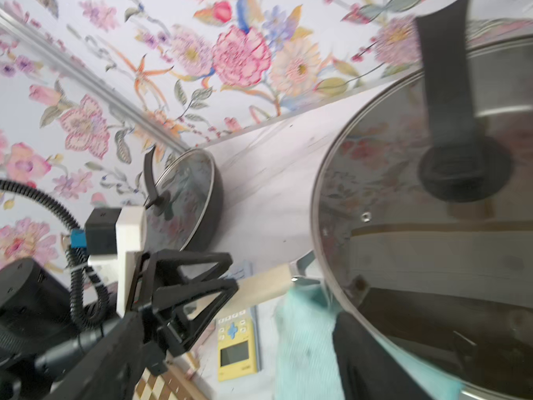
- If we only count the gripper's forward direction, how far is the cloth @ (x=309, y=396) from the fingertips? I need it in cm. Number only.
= 6
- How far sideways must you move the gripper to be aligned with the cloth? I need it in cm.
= right by 6
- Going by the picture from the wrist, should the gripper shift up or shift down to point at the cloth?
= down
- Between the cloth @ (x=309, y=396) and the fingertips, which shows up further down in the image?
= the cloth @ (x=309, y=396)
